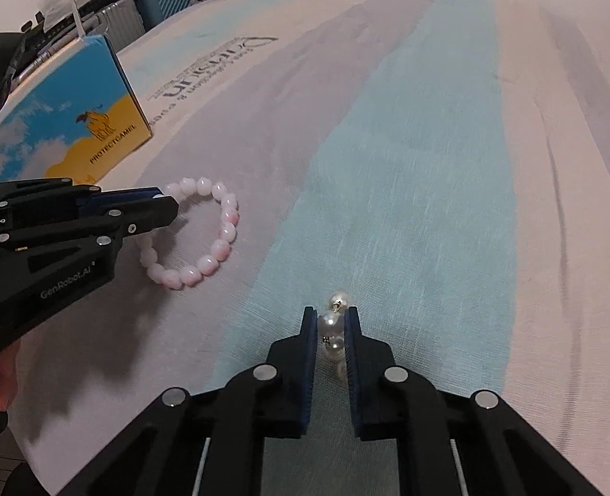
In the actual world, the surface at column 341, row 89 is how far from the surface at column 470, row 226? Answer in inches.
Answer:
about 7.3 in
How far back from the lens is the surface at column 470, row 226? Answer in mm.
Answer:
about 162 mm
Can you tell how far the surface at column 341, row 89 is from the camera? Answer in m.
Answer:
about 0.256 m
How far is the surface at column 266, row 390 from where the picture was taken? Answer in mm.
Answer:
about 70 mm
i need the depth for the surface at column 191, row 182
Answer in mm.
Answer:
about 195 mm
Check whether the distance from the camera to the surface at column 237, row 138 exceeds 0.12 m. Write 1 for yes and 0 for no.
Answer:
1
